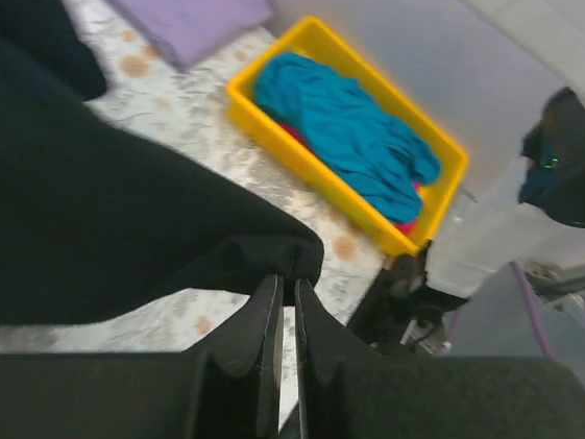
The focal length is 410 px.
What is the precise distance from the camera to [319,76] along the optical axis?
26.32 inches

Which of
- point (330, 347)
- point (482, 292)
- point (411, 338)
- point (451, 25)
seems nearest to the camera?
point (330, 347)

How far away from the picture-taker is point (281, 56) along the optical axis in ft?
2.09

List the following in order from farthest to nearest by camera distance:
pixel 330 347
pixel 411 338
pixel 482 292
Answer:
pixel 482 292 → pixel 411 338 → pixel 330 347

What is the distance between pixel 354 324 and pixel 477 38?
0.45 meters

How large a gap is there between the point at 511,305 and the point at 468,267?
1.213 ft

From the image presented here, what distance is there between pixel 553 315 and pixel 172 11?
2.649 feet

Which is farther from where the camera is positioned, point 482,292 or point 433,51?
point 482,292

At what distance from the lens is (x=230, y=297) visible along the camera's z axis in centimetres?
52.2

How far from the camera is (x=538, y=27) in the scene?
218mm

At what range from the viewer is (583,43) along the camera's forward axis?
8.56 inches

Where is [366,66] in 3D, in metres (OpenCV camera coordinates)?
(0.126, -0.261, 0.703)

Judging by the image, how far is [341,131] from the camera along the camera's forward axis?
639 mm

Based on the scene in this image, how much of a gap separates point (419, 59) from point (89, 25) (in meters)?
0.50

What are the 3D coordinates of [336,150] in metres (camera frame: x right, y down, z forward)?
(0.066, -0.103, 0.620)

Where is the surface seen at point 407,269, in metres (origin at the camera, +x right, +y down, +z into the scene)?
(0.162, 0.071, 0.576)

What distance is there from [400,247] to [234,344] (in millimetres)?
552

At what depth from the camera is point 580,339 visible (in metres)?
0.72

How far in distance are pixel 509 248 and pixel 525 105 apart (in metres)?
0.35

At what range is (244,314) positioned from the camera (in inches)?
3.99

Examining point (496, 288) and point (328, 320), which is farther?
point (496, 288)

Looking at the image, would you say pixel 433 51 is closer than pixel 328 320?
No

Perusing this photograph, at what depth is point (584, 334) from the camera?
72.4 cm
